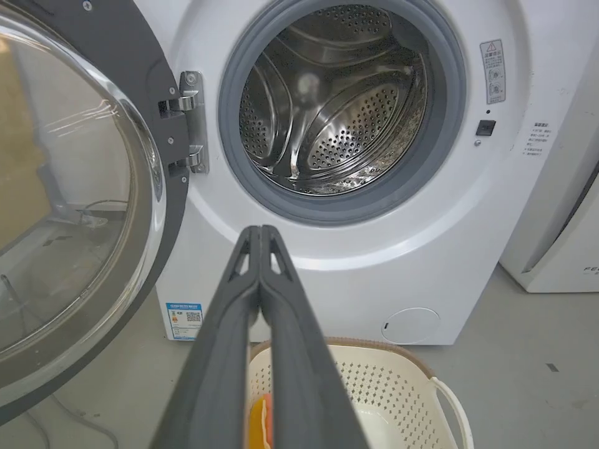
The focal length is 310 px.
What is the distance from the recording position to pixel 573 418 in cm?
59.1

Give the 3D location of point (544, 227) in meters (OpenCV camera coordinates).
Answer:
(0.609, 0.007, 0.806)

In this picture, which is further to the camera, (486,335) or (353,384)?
(486,335)

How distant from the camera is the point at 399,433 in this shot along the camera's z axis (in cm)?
52.1

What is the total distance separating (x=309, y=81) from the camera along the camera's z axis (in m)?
0.74

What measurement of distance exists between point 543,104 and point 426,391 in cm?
43.5

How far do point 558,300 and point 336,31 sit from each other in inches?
35.12

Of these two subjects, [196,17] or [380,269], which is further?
[380,269]

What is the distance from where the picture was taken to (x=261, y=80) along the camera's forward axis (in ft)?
2.36

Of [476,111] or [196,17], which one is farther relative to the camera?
[476,111]

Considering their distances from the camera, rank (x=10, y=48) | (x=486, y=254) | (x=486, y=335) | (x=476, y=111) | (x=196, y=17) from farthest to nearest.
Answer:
(x=486, y=335) → (x=486, y=254) → (x=476, y=111) → (x=196, y=17) → (x=10, y=48)

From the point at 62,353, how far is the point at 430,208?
529 mm

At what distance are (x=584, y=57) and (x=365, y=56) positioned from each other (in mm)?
404

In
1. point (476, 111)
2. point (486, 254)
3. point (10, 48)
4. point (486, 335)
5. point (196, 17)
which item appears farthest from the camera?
point (486, 335)

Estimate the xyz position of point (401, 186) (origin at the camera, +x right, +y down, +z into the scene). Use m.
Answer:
(0.156, -0.059, 0.489)

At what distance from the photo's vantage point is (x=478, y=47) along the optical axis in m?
0.39

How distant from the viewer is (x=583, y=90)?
67.7 cm

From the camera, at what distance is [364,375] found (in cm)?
54.3

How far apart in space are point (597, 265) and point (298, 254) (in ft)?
2.64

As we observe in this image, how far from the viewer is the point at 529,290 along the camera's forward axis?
0.87 meters

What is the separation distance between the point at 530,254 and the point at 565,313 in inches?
6.52

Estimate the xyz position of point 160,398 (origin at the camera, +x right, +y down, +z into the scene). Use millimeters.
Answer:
(-263, 331, 550)

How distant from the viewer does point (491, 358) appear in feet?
2.29
